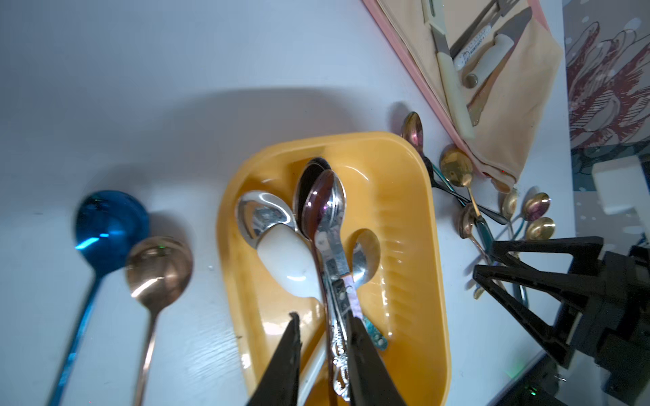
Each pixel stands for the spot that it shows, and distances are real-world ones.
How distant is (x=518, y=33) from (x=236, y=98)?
0.405 m

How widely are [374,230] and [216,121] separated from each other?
0.176 m

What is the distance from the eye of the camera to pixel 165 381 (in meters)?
0.170

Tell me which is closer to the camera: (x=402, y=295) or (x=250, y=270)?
(x=250, y=270)

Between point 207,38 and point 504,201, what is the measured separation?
0.406 m

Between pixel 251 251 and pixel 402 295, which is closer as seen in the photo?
pixel 251 251

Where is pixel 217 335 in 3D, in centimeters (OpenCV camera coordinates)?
(-8.6, 10.4, 18.5)

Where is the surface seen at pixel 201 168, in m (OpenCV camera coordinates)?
(-0.094, -0.022, 0.176)

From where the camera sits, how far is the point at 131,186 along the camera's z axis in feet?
0.520

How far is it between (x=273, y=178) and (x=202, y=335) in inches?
5.13

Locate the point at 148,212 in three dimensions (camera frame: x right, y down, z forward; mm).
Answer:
(-125, 9, 163)

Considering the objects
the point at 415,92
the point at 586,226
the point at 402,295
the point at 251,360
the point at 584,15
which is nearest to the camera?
the point at 251,360

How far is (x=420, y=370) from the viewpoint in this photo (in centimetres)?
22.1

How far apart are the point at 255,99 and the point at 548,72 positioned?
1.407 ft

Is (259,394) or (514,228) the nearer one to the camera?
(259,394)

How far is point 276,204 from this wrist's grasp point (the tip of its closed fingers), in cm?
10.2

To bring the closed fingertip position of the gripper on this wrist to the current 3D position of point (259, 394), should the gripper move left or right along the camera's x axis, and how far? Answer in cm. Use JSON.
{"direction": "left", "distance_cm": 1.7}

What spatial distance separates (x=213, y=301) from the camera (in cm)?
18.3

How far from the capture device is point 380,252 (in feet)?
0.792

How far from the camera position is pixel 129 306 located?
0.160 metres

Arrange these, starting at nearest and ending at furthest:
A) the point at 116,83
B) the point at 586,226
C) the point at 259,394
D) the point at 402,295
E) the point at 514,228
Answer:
the point at 259,394 → the point at 116,83 → the point at 402,295 → the point at 514,228 → the point at 586,226

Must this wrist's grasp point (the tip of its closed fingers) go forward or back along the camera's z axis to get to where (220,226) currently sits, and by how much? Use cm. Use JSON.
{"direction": "forward", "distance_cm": 2.9}

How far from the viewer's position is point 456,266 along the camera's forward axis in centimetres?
30.3

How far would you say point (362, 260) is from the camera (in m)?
0.224

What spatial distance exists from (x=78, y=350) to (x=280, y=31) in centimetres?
26.6

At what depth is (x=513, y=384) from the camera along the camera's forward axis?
1.217 feet

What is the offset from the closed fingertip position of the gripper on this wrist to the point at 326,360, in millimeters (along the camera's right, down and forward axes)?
(3, 95, 123)
